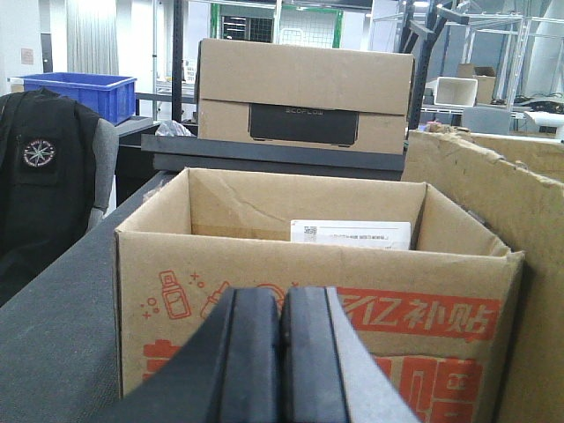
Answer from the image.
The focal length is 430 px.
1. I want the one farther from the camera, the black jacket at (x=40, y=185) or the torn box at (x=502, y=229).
The black jacket.
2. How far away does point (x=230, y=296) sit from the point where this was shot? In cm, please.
9.5 cm.
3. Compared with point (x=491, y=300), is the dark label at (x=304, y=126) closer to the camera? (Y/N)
N.
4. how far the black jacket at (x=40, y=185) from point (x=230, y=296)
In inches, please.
44.7 in.
